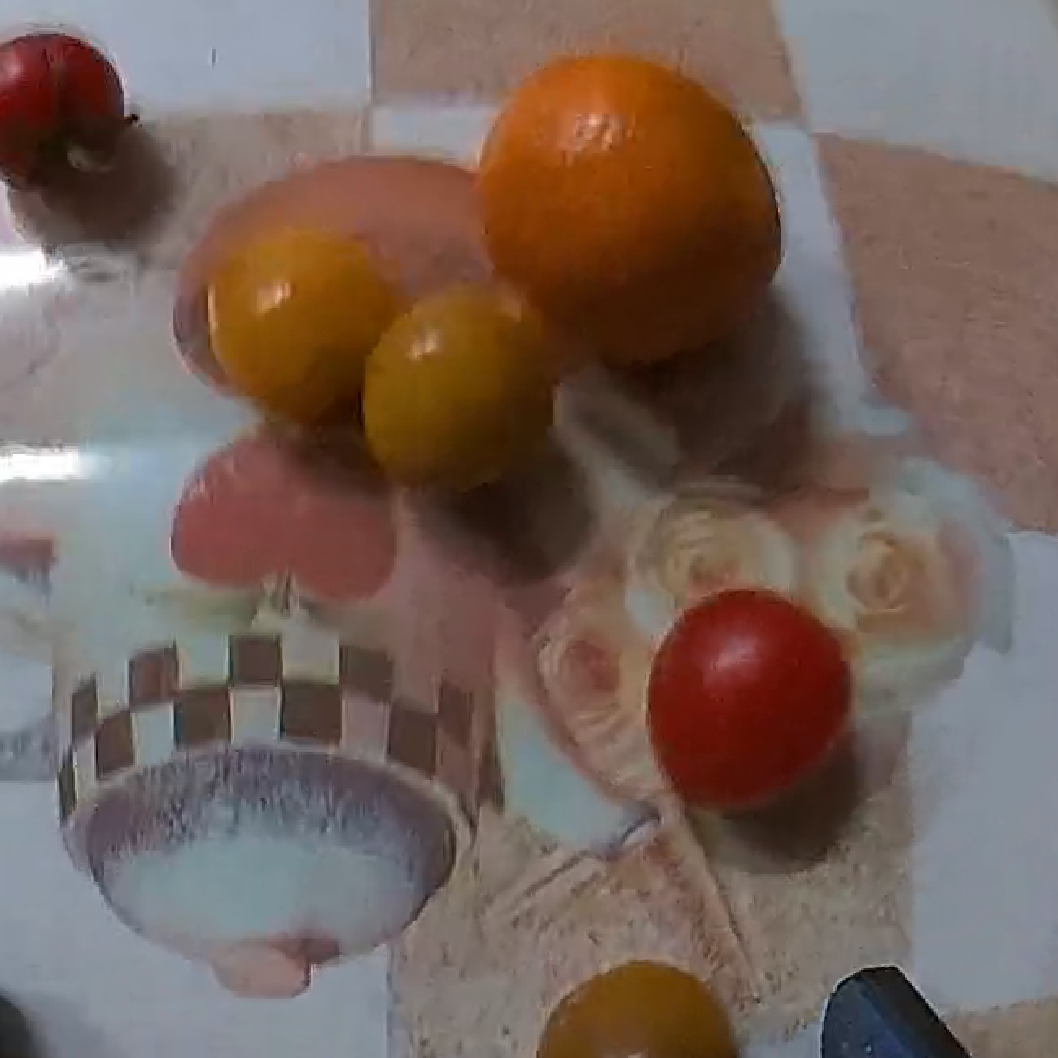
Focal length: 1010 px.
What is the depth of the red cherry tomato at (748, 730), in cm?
10.7
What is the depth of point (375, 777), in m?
0.115
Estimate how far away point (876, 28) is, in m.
0.131
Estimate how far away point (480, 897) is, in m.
0.113
